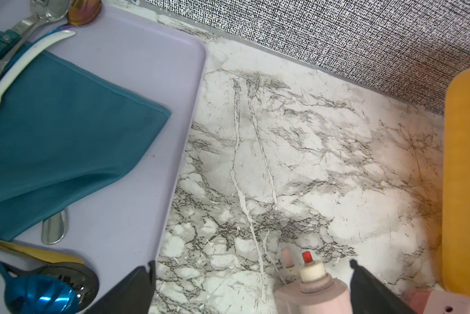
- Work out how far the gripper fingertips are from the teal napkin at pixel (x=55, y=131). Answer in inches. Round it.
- 11 inches.
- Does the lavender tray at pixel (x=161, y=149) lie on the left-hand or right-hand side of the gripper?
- Left.
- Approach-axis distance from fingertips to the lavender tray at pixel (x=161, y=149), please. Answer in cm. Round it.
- 18 centimetres.
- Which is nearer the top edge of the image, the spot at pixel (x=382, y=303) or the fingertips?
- The fingertips.
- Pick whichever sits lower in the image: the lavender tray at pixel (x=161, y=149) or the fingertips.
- The fingertips.
